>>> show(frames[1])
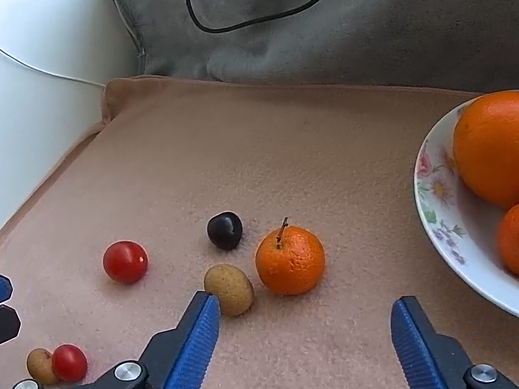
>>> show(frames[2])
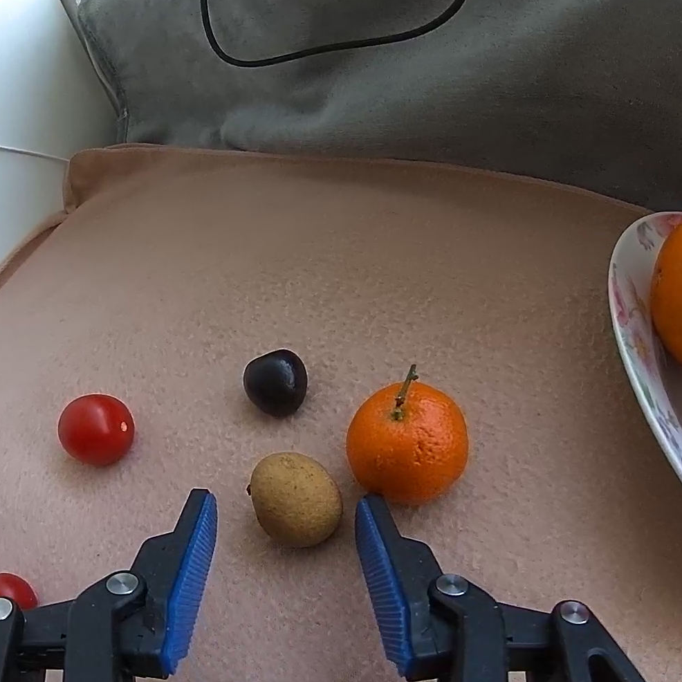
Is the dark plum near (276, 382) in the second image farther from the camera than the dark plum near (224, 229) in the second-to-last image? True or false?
False.
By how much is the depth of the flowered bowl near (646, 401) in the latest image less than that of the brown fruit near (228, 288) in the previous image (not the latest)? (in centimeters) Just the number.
9.7
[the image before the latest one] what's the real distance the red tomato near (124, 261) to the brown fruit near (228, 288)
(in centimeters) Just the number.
9.1
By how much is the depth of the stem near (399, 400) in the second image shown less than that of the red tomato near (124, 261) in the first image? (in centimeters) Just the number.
10.9
